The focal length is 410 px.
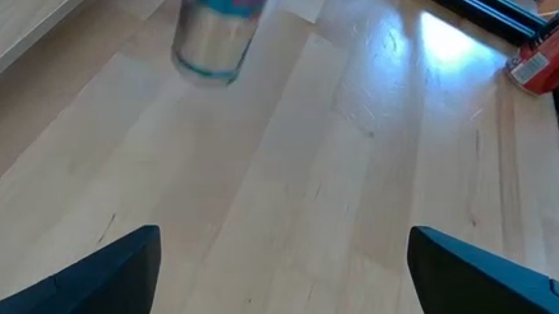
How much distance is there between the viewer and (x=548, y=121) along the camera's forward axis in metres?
0.532

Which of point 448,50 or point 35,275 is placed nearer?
point 35,275

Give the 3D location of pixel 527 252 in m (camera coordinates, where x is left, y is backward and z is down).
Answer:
(-0.224, -0.389, 0.087)

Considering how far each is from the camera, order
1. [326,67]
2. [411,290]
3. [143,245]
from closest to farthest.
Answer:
[143,245] → [411,290] → [326,67]

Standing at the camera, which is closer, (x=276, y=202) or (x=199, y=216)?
(x=199, y=216)

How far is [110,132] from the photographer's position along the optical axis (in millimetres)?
290

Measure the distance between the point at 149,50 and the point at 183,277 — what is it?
0.654 feet

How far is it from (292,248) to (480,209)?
0.203m

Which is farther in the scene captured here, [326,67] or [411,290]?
[326,67]

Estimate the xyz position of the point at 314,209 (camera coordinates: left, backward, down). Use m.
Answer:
(-0.026, -0.321, 0.041)

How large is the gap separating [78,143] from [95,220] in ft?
0.195

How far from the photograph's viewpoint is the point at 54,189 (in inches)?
9.88

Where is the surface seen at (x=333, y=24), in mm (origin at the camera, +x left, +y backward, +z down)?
(-60, -475, -148)

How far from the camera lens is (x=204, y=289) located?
25.5 centimetres

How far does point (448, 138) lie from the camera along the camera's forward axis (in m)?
0.437

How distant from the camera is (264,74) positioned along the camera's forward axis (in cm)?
38.6

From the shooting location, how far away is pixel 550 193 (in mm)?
453

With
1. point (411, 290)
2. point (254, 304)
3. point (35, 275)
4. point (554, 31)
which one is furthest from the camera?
point (554, 31)

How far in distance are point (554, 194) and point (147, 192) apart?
418 millimetres

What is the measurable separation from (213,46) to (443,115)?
290 millimetres

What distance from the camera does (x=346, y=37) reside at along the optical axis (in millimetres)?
469

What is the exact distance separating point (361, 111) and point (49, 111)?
273 millimetres

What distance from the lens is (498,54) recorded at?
1.905ft
